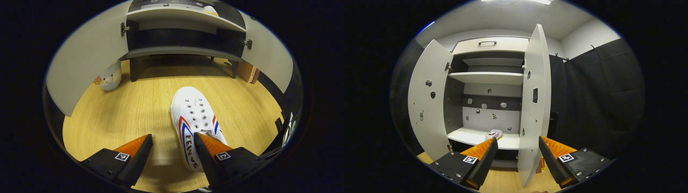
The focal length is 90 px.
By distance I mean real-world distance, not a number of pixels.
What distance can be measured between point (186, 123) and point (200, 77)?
0.839 ft

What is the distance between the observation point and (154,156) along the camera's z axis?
5.01 inches

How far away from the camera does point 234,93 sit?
0.890 feet

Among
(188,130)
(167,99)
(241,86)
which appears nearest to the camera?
(188,130)

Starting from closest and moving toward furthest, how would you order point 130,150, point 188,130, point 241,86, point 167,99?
point 130,150 → point 188,130 → point 167,99 → point 241,86

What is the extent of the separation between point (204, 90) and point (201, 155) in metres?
0.227

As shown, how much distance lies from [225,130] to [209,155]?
0.436 feet

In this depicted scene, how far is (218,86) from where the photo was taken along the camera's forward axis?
293mm

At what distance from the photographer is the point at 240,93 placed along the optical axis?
10.86 inches

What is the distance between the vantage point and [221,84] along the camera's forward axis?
308 millimetres

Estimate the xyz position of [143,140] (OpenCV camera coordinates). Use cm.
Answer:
(-4.7, 7.9, 11.9)

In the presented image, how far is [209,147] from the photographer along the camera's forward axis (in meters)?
0.090

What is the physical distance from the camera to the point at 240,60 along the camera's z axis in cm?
25.2

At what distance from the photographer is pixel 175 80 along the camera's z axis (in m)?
0.300

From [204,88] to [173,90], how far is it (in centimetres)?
11.2

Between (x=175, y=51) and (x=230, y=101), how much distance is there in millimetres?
250

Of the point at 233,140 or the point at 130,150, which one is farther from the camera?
the point at 233,140

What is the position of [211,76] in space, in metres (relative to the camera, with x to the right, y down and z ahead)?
(0.177, -0.105, 0.344)

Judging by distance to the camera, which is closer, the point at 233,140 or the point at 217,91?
the point at 233,140

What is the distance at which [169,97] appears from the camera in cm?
23.6

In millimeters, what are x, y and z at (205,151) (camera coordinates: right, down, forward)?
(42, 78, 83)

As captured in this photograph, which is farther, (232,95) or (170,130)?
(232,95)

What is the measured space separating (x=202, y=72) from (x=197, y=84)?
12.8cm
